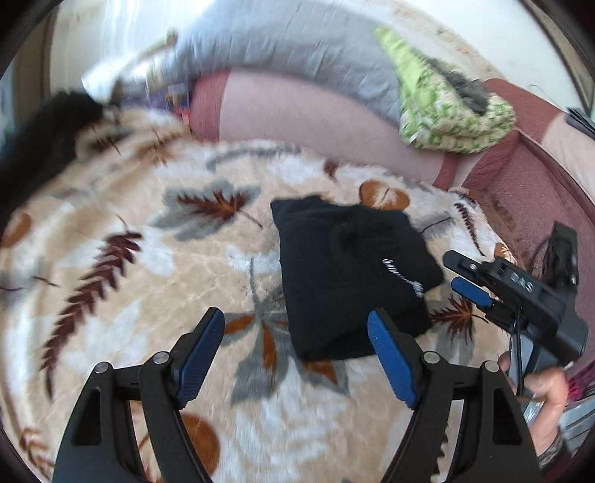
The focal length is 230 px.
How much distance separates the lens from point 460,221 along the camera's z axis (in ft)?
1.494

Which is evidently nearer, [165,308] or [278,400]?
[278,400]

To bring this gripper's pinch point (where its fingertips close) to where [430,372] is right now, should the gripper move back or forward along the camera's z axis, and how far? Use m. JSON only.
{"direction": "back", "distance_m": 0.070}

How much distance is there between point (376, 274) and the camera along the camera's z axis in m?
0.225

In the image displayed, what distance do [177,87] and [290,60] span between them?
11.00 inches

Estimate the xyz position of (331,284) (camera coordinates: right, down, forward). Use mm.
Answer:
(31, 32, 200)

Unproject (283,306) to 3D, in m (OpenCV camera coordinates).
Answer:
(-0.013, 0.059, 0.229)

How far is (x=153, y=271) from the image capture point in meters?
0.213

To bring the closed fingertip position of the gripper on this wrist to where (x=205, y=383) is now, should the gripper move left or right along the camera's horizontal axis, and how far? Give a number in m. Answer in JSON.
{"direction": "left", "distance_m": 0.077}

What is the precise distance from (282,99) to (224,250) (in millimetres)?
397

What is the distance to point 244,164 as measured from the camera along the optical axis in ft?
1.292

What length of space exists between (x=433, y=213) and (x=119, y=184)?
0.612 metres

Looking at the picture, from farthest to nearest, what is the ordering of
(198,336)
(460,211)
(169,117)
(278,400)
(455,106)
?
(460,211) > (169,117) > (455,106) > (278,400) > (198,336)

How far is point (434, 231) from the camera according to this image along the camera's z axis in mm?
393

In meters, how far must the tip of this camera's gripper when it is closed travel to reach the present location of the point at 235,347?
0.096

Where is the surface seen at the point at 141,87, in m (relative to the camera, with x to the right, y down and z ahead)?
(-0.392, -0.410, 0.365)

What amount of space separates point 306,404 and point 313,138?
523 millimetres

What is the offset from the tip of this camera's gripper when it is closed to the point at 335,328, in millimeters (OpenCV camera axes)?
(30, 27, 36)

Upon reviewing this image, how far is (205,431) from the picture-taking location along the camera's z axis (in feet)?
0.420

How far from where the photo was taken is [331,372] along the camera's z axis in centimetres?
19.1

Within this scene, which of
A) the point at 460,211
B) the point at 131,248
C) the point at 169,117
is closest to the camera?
the point at 131,248

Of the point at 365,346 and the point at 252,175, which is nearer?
the point at 365,346

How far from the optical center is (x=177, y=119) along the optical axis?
44.3 cm

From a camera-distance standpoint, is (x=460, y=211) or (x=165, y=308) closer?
(x=165, y=308)

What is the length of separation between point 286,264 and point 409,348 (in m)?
0.152

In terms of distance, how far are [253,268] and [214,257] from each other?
0.153 ft

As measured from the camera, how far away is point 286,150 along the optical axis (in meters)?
0.469
